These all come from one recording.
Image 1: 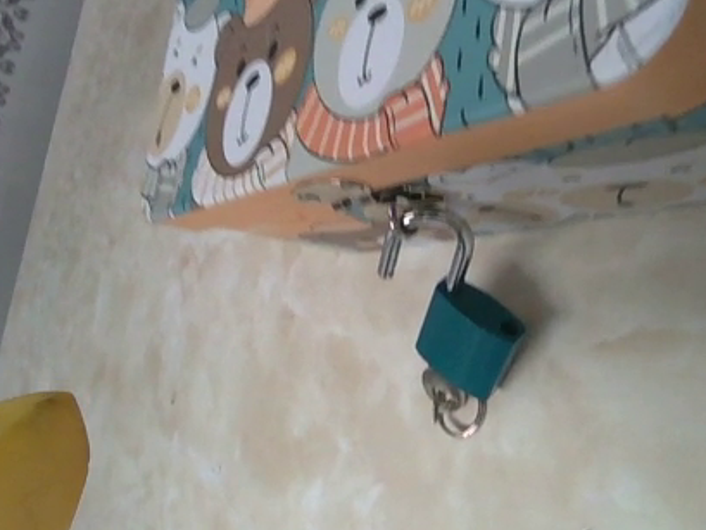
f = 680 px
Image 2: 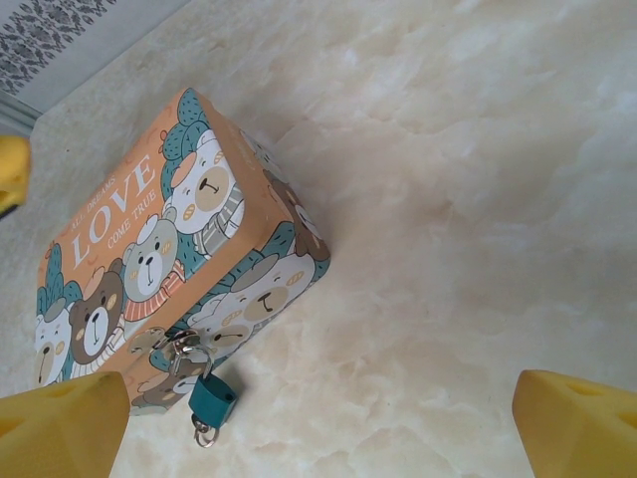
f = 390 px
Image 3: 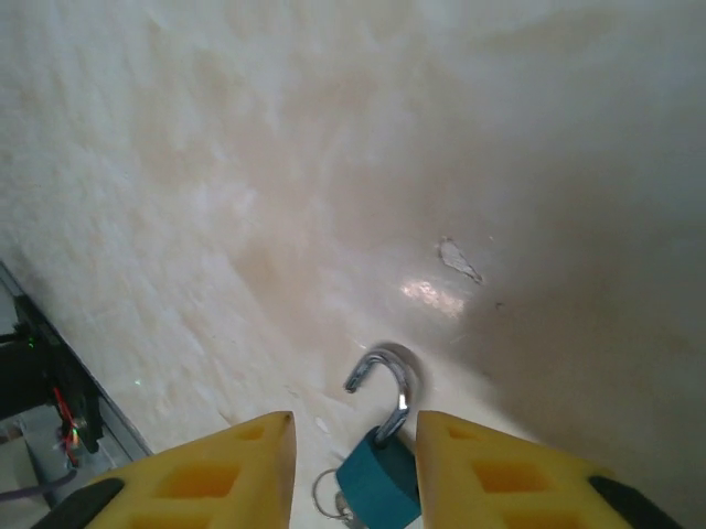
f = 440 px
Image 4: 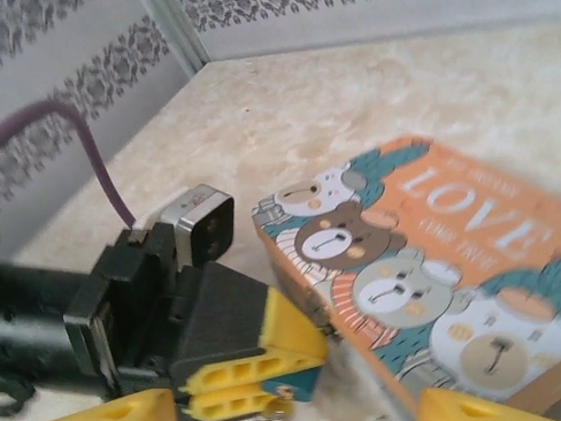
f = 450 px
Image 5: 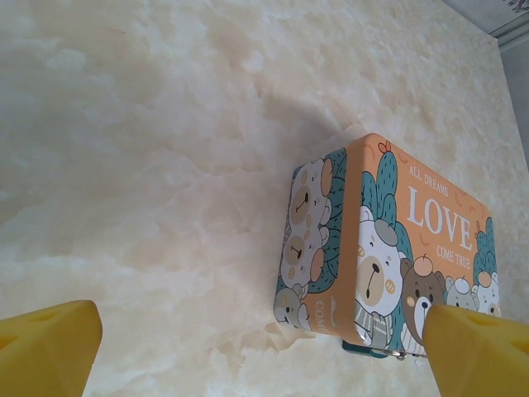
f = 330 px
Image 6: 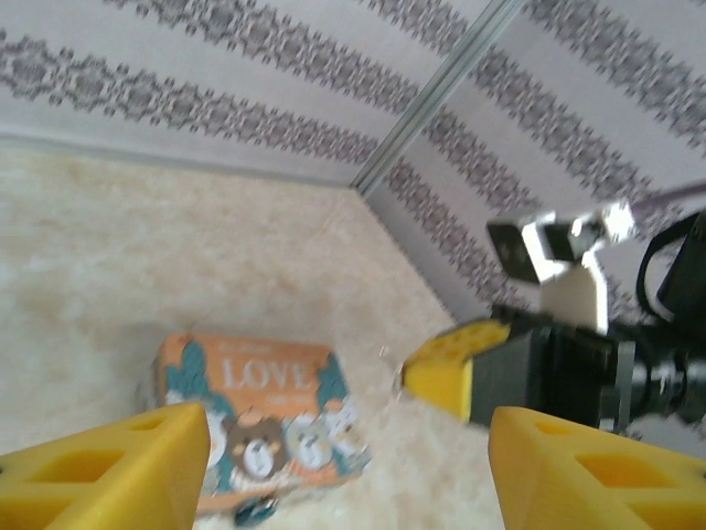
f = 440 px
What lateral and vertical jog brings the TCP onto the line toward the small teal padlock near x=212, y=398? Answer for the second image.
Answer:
58 mm left, 97 mm down
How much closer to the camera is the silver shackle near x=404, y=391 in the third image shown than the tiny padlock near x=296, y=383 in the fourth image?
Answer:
90 mm
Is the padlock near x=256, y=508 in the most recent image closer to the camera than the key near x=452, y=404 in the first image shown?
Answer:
no
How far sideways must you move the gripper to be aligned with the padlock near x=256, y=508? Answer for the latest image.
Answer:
71 mm left
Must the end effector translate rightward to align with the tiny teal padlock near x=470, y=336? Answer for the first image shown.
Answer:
yes
